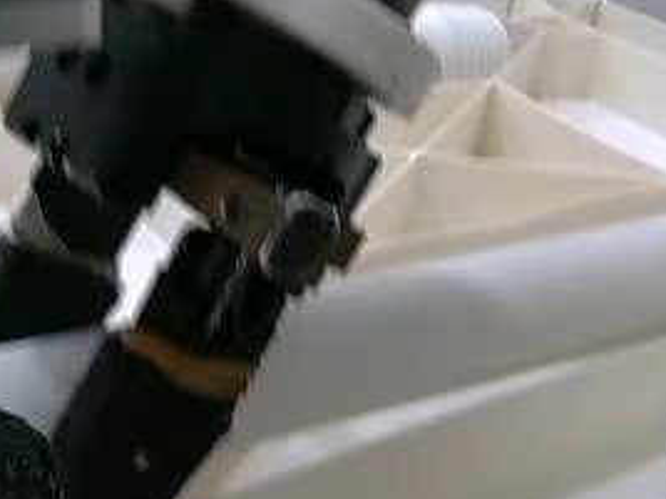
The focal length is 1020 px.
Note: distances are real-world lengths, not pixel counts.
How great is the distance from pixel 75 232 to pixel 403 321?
60 mm

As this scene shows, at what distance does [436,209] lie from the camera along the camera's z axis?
1.123ft

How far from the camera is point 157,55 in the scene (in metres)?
0.14

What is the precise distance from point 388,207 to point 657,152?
183mm

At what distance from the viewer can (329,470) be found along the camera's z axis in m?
0.20

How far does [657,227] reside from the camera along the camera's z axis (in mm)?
227

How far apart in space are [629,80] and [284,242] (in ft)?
1.27

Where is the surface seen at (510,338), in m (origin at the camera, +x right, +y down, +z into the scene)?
(0.034, 0.018, 0.196)

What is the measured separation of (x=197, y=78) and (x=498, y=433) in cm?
11.9

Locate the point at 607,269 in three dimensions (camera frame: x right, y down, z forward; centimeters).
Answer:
(5.6, 0.4, 21.0)

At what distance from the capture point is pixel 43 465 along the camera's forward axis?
0.09 m

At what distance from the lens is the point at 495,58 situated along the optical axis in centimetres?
42.4

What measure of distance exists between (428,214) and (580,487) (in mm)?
122

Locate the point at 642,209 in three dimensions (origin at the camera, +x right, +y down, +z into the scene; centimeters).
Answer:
(9.8, -1.2, 32.7)

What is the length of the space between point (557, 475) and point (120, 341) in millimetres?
134

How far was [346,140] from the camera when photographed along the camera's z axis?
0.519ft

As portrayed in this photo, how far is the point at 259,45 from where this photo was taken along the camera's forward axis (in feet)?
0.48

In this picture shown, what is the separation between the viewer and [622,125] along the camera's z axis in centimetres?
48.3
